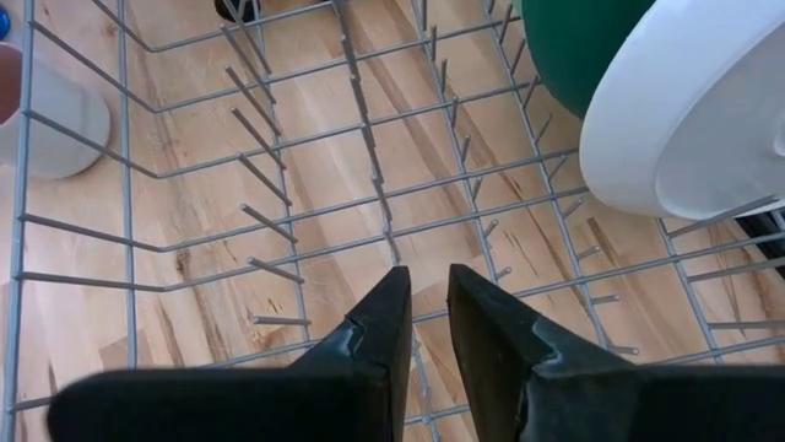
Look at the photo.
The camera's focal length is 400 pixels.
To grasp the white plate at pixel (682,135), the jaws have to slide right.
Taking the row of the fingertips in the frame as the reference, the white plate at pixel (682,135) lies above it.
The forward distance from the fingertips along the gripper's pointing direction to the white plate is 7.5 cm.
